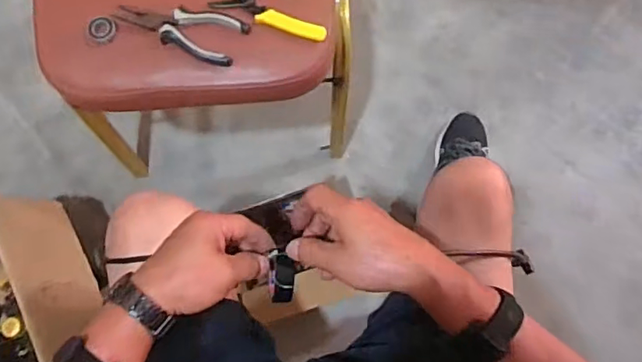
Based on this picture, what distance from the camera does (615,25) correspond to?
115.2cm

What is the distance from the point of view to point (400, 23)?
45.34 inches

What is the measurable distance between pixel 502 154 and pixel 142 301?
851 millimetres

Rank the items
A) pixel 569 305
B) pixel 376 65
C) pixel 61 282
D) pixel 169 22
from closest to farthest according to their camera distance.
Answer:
pixel 169 22 → pixel 61 282 → pixel 569 305 → pixel 376 65

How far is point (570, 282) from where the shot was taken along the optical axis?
1.044 m

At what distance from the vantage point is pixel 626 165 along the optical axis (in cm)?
109.1

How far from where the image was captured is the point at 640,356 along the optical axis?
99.1 cm

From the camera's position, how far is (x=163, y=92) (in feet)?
2.210

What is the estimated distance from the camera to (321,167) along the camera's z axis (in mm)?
1076

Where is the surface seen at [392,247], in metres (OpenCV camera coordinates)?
(0.060, 0.056, 0.453)

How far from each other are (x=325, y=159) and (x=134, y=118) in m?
0.396

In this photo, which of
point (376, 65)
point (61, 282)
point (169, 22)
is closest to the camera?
point (169, 22)

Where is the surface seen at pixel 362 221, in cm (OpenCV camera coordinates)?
(3.5, 3.5, 45.5)

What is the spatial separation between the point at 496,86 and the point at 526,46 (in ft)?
0.362

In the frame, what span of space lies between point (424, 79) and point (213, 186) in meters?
0.490

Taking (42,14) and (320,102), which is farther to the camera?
(320,102)

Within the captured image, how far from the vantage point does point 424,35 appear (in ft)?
3.760

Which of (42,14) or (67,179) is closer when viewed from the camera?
(42,14)

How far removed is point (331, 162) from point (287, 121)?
121mm

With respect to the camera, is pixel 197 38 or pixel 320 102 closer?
pixel 197 38

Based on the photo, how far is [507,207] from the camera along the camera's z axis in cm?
61.9

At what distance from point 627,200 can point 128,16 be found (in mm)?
963

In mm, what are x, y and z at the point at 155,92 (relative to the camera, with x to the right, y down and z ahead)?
(-207, -110, 671)
